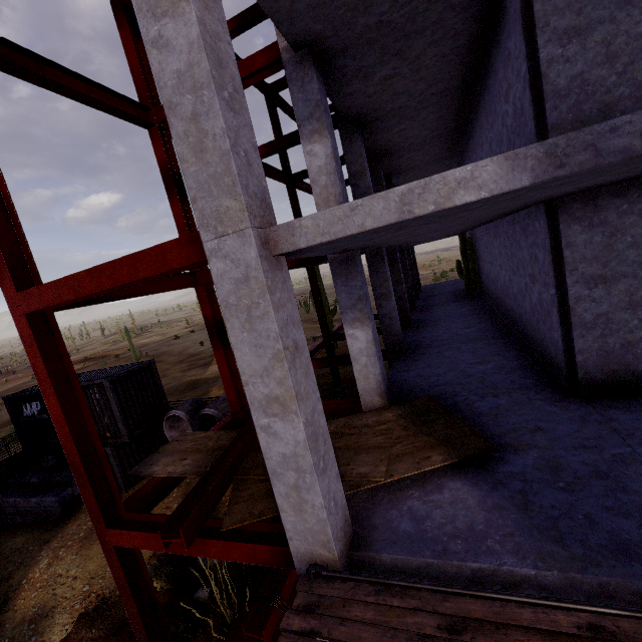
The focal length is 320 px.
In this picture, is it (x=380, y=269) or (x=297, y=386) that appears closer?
(x=297, y=386)

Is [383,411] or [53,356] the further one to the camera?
[383,411]

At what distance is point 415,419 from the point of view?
632cm

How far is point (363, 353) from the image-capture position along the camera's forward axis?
7293 mm

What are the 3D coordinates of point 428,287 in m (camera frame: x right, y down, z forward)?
(9.22, -2.87, 27.45)

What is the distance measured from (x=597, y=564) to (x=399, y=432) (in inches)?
122

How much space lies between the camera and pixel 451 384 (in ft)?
26.0

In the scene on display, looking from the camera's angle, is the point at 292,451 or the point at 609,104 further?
the point at 609,104

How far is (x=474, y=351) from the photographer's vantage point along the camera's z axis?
978 centimetres

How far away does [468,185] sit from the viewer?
8.91 feet

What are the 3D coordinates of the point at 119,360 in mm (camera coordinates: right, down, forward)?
(-45857, 9034, 73188)

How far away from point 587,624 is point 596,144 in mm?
3712

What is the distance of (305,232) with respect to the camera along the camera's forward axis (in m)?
3.28

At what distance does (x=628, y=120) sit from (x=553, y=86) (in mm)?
4218

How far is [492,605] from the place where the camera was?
282 cm

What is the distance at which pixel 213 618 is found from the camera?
7535mm

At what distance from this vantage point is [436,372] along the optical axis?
888 centimetres

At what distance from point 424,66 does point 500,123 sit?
2334mm

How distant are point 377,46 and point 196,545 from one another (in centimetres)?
974

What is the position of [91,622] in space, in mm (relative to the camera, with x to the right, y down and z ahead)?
(-5718, 7520, 8008)

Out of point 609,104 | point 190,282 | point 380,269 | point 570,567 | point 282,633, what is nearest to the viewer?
point 282,633

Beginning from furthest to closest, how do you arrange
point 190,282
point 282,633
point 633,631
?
point 190,282 > point 282,633 > point 633,631

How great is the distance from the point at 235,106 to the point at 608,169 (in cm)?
348
